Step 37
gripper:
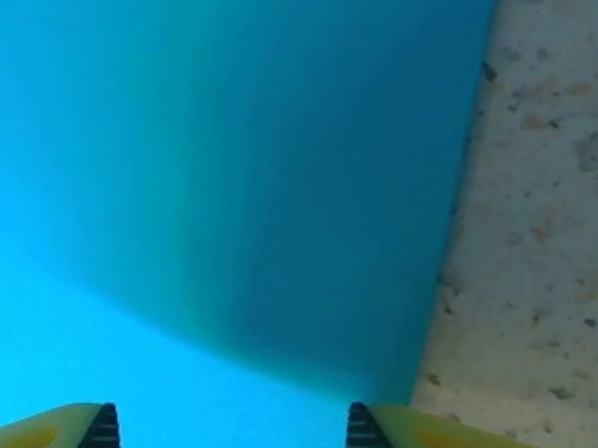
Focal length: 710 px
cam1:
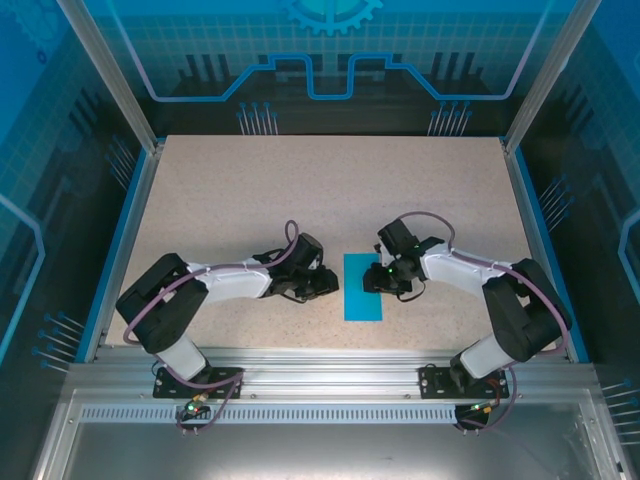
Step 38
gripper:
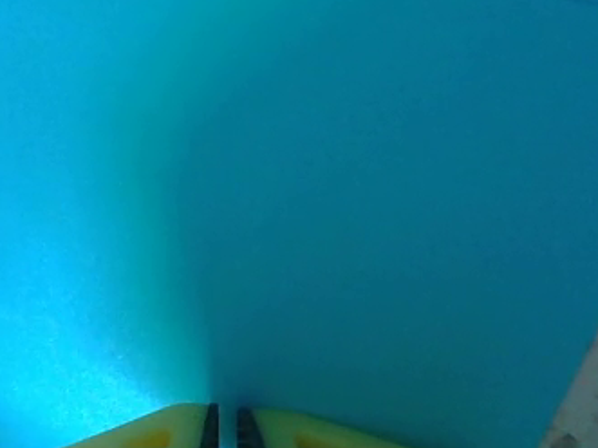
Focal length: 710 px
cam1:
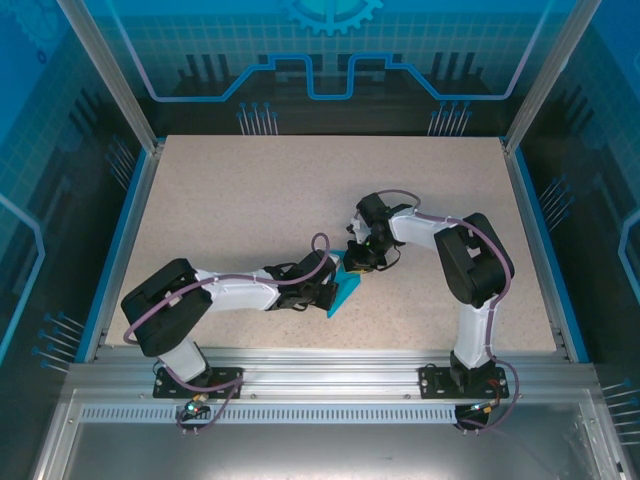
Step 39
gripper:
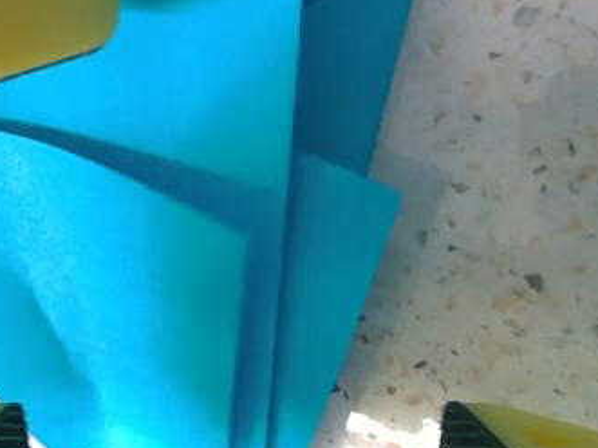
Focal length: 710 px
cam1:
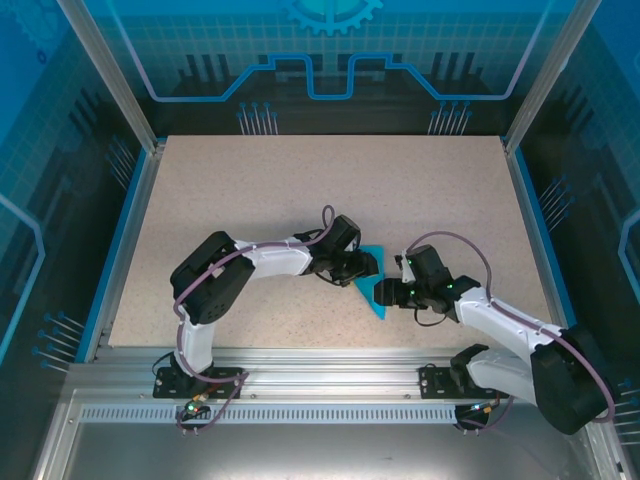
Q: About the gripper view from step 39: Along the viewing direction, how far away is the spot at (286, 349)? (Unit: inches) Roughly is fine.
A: 5 inches or so.
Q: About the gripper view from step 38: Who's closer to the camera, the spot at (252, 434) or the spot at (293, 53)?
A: The spot at (293, 53) is in front.
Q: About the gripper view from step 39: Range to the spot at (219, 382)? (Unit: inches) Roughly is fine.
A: The depth is 5 inches.
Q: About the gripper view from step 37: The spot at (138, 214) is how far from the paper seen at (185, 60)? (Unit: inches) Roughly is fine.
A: They're about 1 inch apart.
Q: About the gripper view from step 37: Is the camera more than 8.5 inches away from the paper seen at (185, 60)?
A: no
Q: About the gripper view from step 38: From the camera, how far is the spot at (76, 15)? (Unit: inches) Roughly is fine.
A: 3 inches or so.
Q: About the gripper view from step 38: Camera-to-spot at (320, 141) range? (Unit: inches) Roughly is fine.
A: I'd say 3 inches.
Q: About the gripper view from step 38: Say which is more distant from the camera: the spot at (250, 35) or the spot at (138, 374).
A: The farther one is the spot at (138, 374).
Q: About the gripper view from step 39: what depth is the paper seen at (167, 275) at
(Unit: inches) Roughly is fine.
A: The depth is 5 inches.
